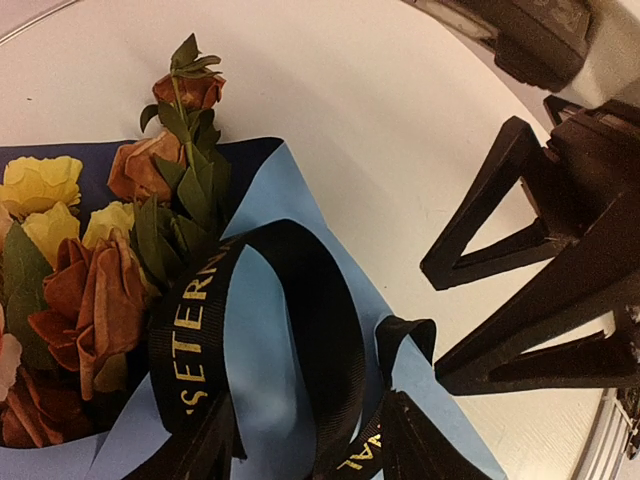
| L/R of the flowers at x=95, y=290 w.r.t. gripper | Left |
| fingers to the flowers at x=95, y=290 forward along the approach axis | 0.7 cm |
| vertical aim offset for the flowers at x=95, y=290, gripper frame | Up by 3.5 cm |
